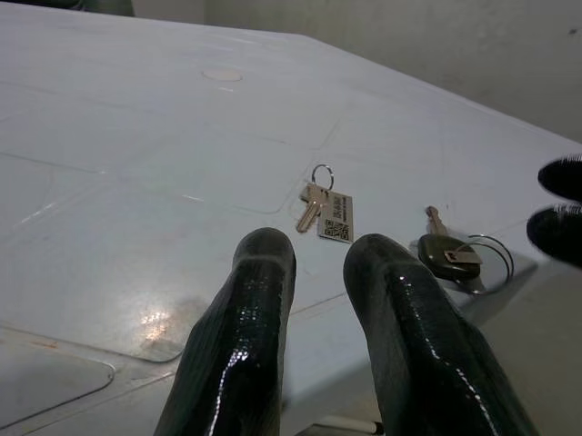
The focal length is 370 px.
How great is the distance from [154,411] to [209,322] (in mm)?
72

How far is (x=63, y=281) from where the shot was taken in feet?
0.50

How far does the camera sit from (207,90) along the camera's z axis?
0.39 m

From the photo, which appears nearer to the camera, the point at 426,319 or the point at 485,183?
the point at 426,319

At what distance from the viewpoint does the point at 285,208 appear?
0.739 ft

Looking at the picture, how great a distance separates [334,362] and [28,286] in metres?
0.13

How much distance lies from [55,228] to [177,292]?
74mm

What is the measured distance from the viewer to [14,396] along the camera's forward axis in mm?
112

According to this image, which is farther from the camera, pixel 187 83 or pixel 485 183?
pixel 187 83

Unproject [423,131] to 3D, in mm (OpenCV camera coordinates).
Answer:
(140, -94, 397)

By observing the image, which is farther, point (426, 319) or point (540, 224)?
point (540, 224)

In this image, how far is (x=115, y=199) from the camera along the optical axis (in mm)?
204

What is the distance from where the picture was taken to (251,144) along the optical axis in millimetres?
293

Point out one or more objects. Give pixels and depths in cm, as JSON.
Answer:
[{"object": "tagged key", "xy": [323, 214], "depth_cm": 22.6}]

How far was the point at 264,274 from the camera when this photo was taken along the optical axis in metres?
0.07

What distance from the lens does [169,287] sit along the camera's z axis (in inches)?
6.30

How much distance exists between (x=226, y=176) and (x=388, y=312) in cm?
19.0

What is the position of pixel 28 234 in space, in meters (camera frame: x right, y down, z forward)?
(-0.125, 0.008, 0.170)
